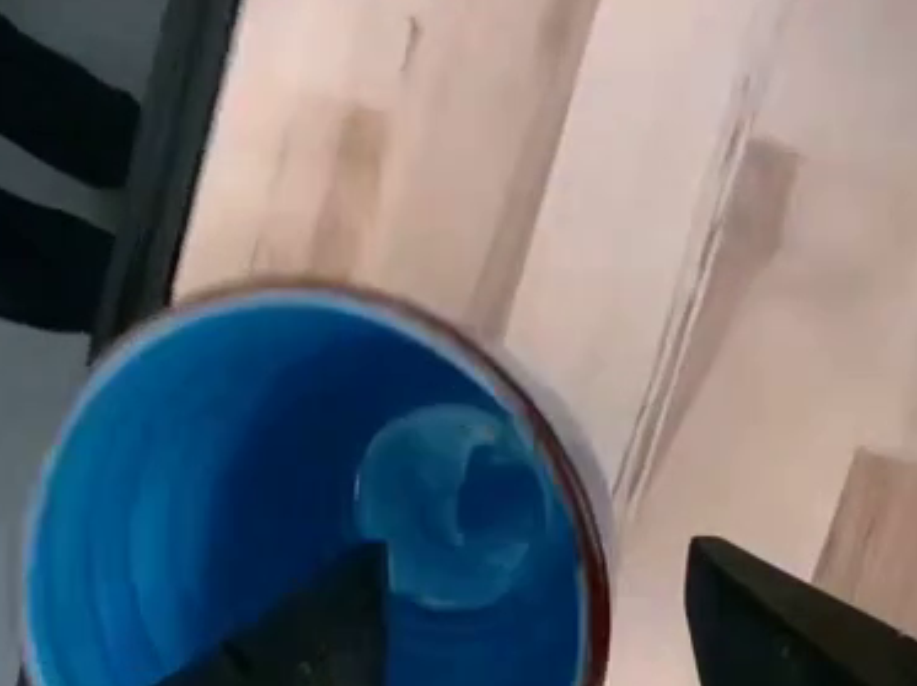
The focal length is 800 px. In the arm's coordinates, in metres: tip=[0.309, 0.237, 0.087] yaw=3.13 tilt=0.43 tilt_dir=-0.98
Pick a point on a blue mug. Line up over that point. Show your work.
Blue mug: pixel (298, 424)
Where the gripper would land: (606, 510)
Error right in the image ≈ -0.056 m
Error up in the image ≈ 0.020 m
Image right, in the arm's axes = (cos(yaw), sin(yaw)) = (cos(3.13), sin(3.13)) = (-1.000, 0.012)
Image up, in the arm's axes = (-sin(yaw), cos(yaw)) = (-0.012, -1.000)
Move = error right × image right + error up × image up = -0.056 × (-1.000, 0.012) + 0.020 × (-0.012, -1.000) = (0.056, -0.021) m
Target = tip + move = (0.309, 0.237) + (0.056, -0.021) = (0.365, 0.216) m
Distance to move = √(0.056² + (-0.021)²) = 0.060 m
Lined up before moving (within 0.02 m)? 0.060 ≥ 0.02, so no
